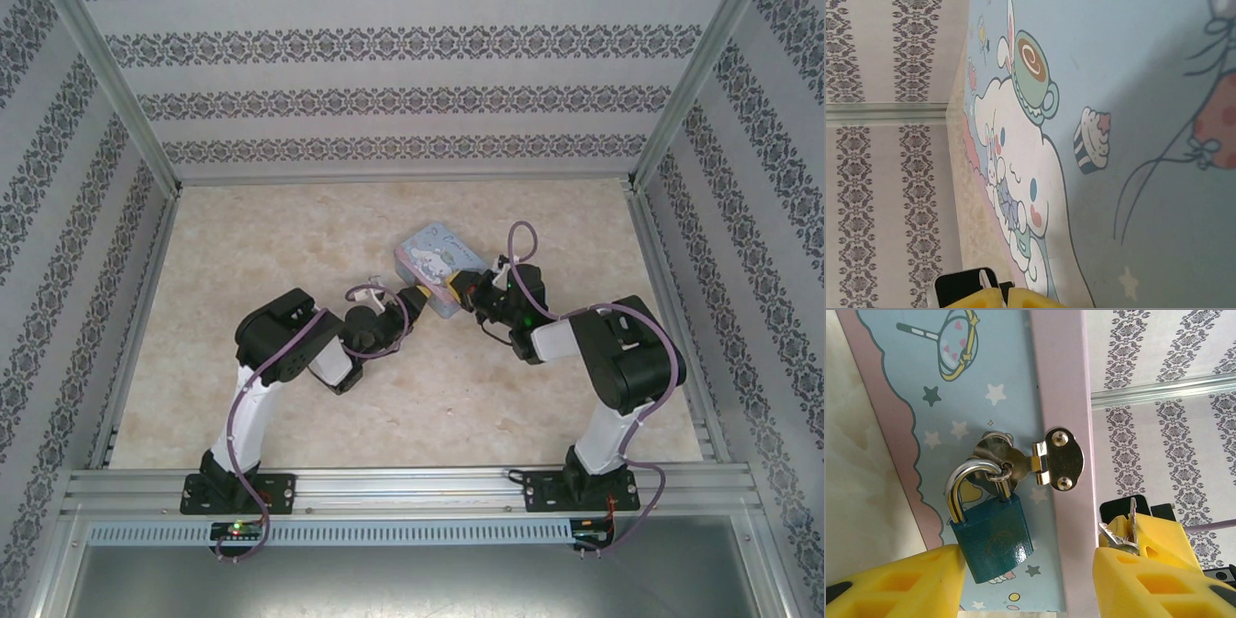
How far away from the viewer does the spot at pixel (899, 225) sit?
A. 31.7 cm B. 48.5 cm C. 74.4 cm
-> C. 74.4 cm
How far away from the viewer does the spot at pixel (1051, 177) sit?
A. 7.0 cm B. 5.0 cm C. 9.9 cm
-> C. 9.9 cm
How far away from the viewer does the spot at pixel (1090, 283) sit?
A. 17.0 cm B. 4.1 cm C. 8.3 cm D. 34.8 cm
-> C. 8.3 cm
